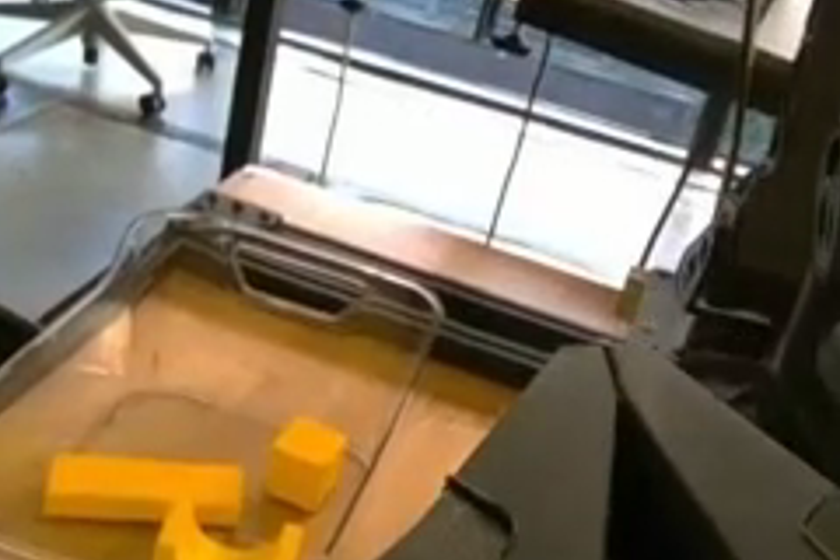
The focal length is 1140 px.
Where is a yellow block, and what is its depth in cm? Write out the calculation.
Pixel: (106, 488)
Opposite edges: (47, 486), (243, 492)
Size in the image = sqrt((243 - 47)^2 + (492 - 486)^2) = 196 px
Actual size ≈ 9.4 cm
Depth = focal length * actual size / size in the image = 1140 * 9.4 / 196 = 54.7 cm
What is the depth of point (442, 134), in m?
3.214
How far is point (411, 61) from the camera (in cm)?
365.5
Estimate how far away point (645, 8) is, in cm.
113.4
